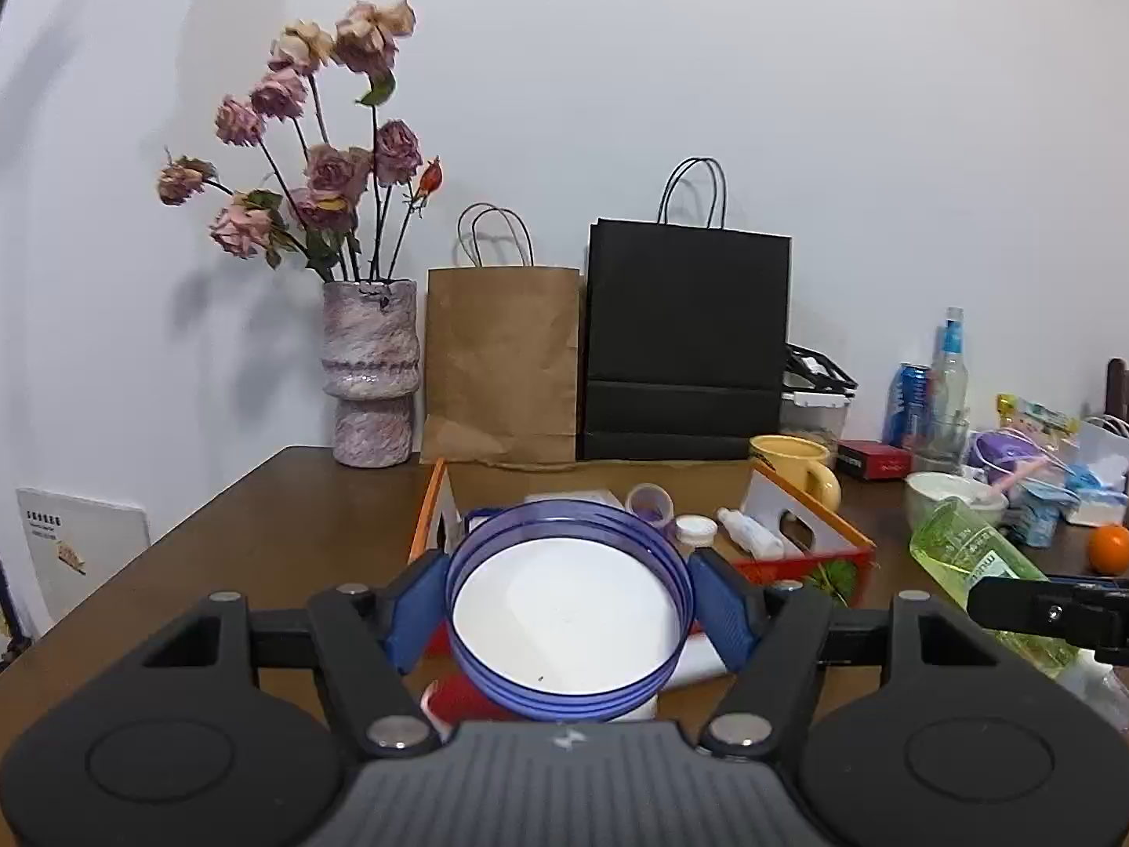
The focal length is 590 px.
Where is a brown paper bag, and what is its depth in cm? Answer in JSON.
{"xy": [502, 326], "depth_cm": 74.6}
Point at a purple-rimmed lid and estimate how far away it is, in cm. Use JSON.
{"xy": [550, 518], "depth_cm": 16.7}
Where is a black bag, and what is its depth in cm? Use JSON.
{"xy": [685, 312], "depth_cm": 70.0}
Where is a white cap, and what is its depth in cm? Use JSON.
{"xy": [694, 528], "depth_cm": 55.2}
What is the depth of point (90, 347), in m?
0.780
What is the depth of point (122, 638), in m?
0.306
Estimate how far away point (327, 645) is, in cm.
7.8
